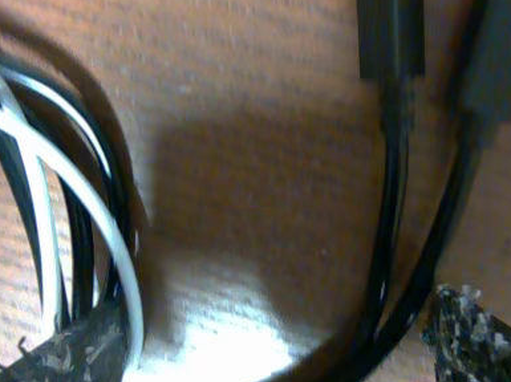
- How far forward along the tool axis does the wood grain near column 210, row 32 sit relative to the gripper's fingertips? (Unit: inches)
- 0.9 in
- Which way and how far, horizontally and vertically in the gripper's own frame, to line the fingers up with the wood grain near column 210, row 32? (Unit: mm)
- left: 12 mm, up: 63 mm
